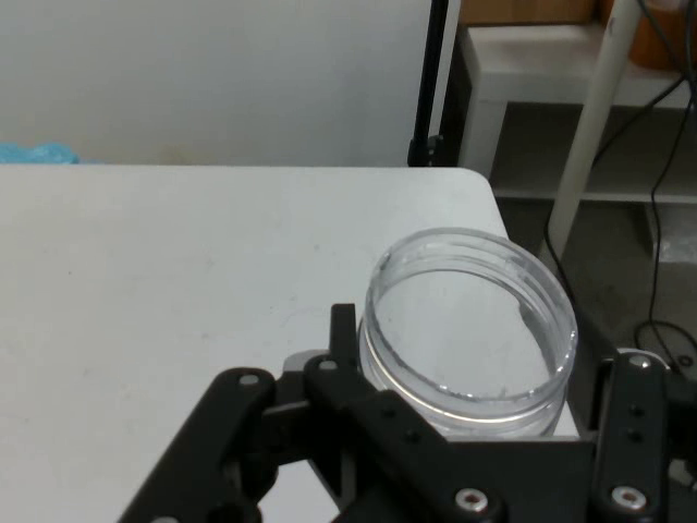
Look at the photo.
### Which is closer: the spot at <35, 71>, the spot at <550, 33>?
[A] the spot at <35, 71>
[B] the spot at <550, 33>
[A]

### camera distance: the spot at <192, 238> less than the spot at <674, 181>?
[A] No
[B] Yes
[B]

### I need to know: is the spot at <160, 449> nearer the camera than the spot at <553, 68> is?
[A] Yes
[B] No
[A]

